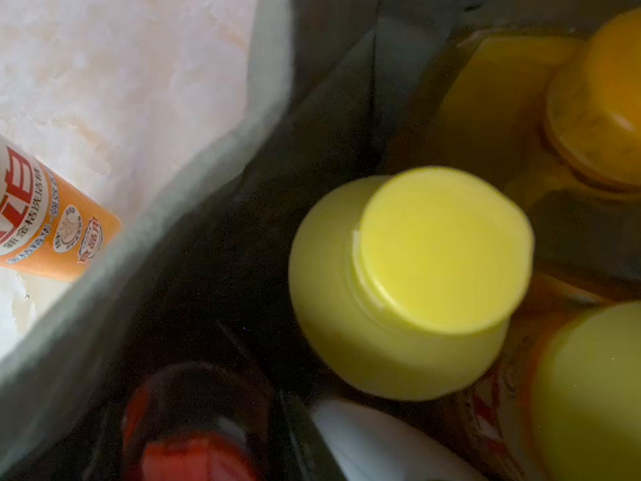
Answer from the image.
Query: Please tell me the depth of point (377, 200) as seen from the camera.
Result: Depth: 9.0 cm.
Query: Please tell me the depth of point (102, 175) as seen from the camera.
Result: Depth: 33.0 cm.
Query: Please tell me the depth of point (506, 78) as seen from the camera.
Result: Depth: 15.0 cm.
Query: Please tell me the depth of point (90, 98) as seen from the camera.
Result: Depth: 34.2 cm.
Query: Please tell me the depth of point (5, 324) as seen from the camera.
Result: Depth: 30.4 cm.
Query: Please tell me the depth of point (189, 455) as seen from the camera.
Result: Depth: 6.9 cm.
